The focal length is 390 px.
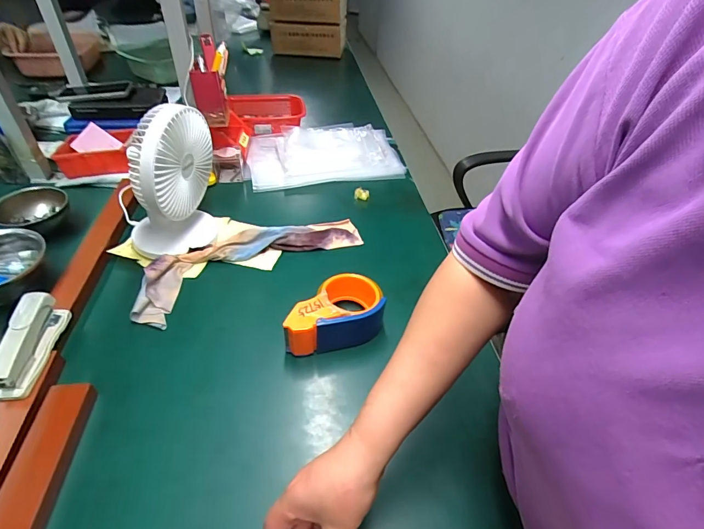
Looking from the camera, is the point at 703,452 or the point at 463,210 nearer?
the point at 703,452

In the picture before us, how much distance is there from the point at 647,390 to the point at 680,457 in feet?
0.089

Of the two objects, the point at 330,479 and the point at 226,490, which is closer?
the point at 330,479

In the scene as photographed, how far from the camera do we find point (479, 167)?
3.904 feet

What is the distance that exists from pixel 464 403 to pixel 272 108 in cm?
89.9

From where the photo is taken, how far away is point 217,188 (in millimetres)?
798

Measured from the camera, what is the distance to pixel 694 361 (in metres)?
0.159

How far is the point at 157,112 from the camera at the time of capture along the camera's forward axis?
1.729 ft

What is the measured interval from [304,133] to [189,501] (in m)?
0.739

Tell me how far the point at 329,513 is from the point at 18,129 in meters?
0.855

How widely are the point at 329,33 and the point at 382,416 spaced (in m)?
1.465

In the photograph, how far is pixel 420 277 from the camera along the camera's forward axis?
683 millimetres

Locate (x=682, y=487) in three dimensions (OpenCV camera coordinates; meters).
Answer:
(0.134, 0.090, 0.159)

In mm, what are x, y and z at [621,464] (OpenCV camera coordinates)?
(121, 90, 177)

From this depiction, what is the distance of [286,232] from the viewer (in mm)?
681

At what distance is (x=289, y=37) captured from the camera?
1496 millimetres

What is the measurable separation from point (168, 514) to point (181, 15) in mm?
702

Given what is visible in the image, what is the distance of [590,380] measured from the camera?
18.9 centimetres

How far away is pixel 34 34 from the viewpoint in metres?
1.352

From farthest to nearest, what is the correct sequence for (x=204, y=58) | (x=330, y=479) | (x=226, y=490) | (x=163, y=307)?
(x=204, y=58) → (x=163, y=307) → (x=226, y=490) → (x=330, y=479)

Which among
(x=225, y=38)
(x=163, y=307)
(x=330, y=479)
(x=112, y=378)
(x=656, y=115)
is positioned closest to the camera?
(x=656, y=115)

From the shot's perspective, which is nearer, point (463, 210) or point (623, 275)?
point (623, 275)

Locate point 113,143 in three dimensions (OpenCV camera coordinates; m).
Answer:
(-0.495, -0.250, 0.814)
